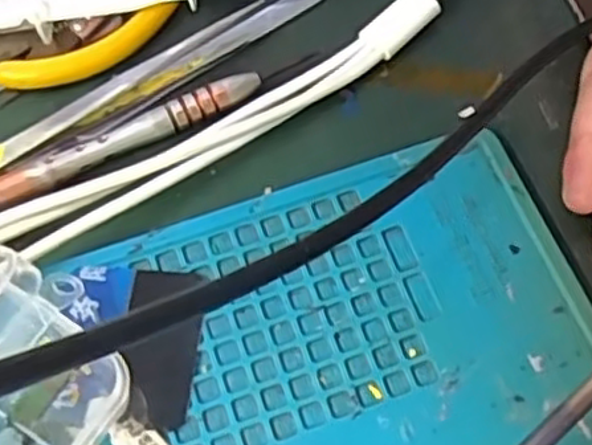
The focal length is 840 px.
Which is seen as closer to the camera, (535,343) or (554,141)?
(535,343)

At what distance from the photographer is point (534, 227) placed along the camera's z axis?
0.793 ft

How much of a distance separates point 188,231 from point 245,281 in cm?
9.7

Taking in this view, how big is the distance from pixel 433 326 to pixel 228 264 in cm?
6.1

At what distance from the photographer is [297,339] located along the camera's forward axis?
0.231 meters

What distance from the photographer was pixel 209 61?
27.3cm

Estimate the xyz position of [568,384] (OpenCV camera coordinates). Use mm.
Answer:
(73, 43, 221)

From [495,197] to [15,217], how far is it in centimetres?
14.0

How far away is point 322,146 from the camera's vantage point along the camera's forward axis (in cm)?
26.0

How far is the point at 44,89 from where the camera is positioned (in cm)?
27.1

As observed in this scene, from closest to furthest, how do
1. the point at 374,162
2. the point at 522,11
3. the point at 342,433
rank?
the point at 342,433, the point at 374,162, the point at 522,11

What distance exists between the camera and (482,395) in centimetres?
22.2

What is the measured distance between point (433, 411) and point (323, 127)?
9.4 cm

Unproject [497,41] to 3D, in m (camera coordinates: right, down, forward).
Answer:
(0.067, -0.060, 0.275)

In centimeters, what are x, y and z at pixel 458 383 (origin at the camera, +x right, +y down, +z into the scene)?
(4.4, 4.3, 22.4)

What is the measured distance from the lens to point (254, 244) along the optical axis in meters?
0.245

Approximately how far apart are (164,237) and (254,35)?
0.080m

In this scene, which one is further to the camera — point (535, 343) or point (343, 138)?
point (343, 138)

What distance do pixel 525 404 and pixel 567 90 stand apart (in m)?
0.102

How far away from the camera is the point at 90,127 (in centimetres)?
26.4

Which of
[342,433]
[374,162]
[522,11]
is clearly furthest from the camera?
[522,11]

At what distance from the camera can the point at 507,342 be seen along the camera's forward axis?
228 mm

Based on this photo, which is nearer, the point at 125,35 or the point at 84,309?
the point at 84,309
